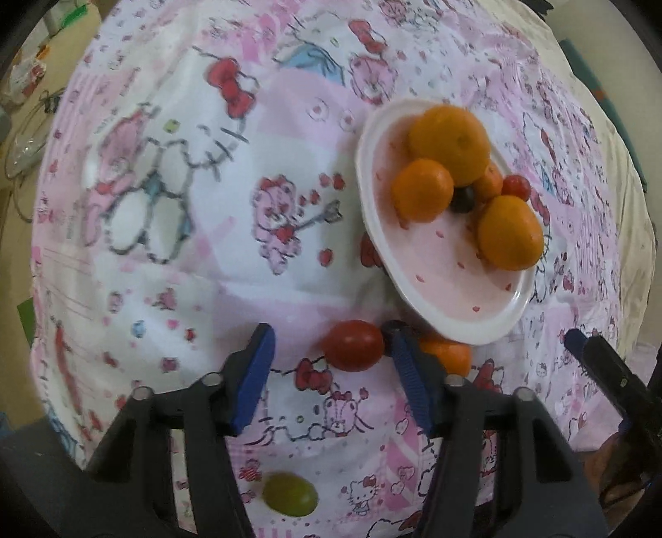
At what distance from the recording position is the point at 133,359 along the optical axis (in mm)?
90

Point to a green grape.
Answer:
(291, 495)

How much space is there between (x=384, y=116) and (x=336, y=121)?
0.03 metres

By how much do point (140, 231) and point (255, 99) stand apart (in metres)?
0.10

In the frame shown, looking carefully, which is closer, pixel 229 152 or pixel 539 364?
pixel 229 152

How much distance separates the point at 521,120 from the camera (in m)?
0.25

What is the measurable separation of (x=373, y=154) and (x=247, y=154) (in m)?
0.08

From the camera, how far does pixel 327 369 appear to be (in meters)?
0.14

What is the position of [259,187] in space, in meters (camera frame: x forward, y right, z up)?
(0.129, -0.039, 0.042)

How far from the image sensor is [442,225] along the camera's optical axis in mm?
181

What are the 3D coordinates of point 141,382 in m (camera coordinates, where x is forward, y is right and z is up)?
(0.091, -0.095, -0.058)

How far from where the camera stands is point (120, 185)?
0.10 metres

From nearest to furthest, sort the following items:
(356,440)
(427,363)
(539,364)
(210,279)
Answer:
(427,363) → (210,279) → (356,440) → (539,364)

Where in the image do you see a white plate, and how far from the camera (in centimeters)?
(451, 318), 14.9 centimeters

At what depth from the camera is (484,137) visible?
141 millimetres

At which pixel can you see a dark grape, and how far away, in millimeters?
(462, 199), 176 millimeters

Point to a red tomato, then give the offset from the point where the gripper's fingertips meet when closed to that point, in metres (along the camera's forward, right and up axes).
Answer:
(515,187), offset (0.043, 0.160, 0.104)

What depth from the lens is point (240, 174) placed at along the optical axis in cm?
12.3

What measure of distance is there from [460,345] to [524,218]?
0.11 meters

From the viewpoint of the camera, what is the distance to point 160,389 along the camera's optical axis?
94 mm

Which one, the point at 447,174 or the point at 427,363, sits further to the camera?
the point at 447,174
